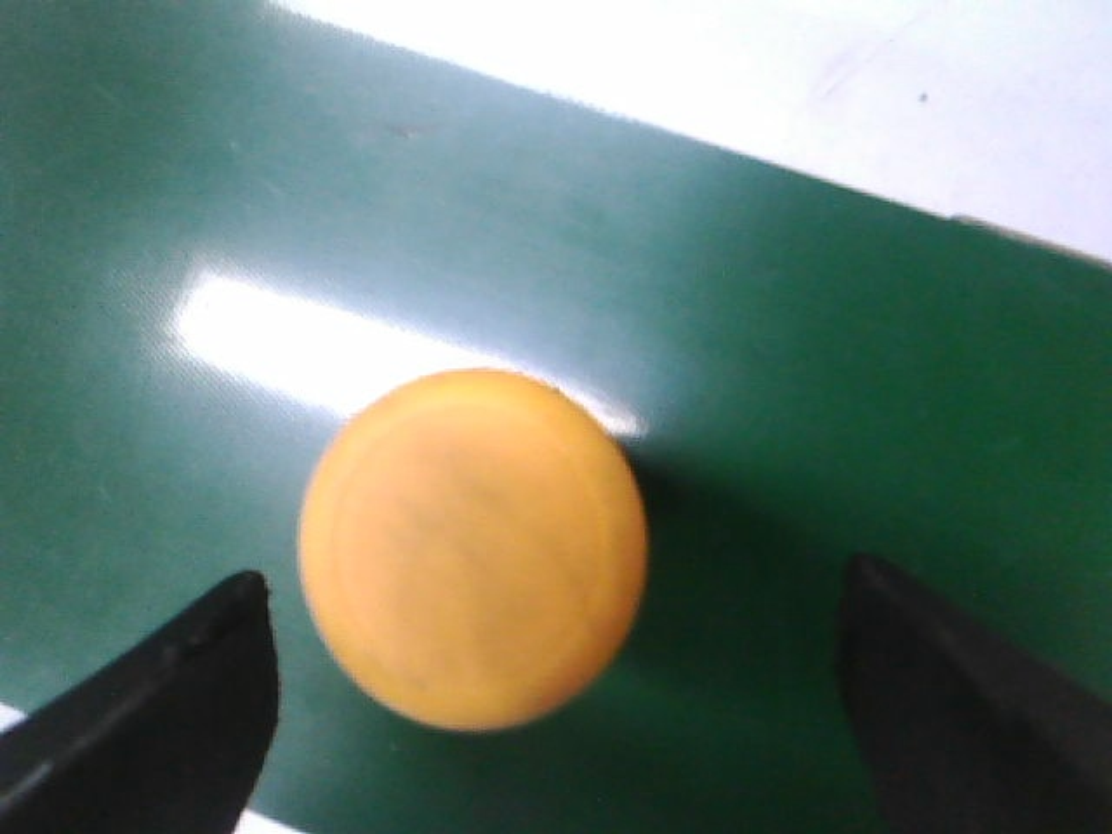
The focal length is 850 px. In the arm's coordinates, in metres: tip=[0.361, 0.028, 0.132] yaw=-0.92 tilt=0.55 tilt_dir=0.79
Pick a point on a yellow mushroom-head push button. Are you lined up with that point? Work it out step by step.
Yellow mushroom-head push button: pixel (471, 548)
Where the gripper would land: (567, 630)
Error right in the picture ≈ -0.010 m
Error up in the picture ≈ 0.011 m
Picture right, in the arm's axes = (cos(yaw), sin(yaw)) = (cos(-0.92), sin(-0.92)) = (0.606, -0.796)
Picture up, in the arm's axes = (-sin(yaw), cos(yaw)) = (0.796, 0.606)
Move = error right * picture right + error up * picture up = -0.010 * (0.606, -0.796) + 0.011 * (0.796, 0.606) = (0.003, 0.015) m
Target = tip + move = (0.361, 0.028) + (0.003, 0.015) = (0.364, 0.043) m
Length of the move = sqrt(0.003^2 + 0.015^2) = 0.015 m
Lined up (within 0.02 m)? 0.015 < 0.02, so yes
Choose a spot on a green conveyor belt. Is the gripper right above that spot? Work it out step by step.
Green conveyor belt: pixel (819, 400)
Where the gripper would land: (567, 630)
Error right in the picture ≈ 0.045 m
Error up in the picture ≈ 0.038 m
Picture right, in the arm's axes = (cos(yaw), sin(yaw)) = (cos(-0.92), sin(-0.92)) = (0.606, -0.796)
Picture up, in the arm's axes = (-sin(yaw), cos(yaw)) = (0.796, 0.606)
Move = error right * picture right + error up * picture up = 0.045 * (0.606, -0.796) + 0.038 * (0.796, 0.606) = (0.058, -0.013) m
Target = tip + move = (0.361, 0.028) + (0.058, -0.013) = (0.419, 0.015) m
Length of the move = sqrt(0.058^2 + (-0.013)^2) = 0.059 m
Lined up (within 0.02 m)? 0.059 >= 0.02, so no
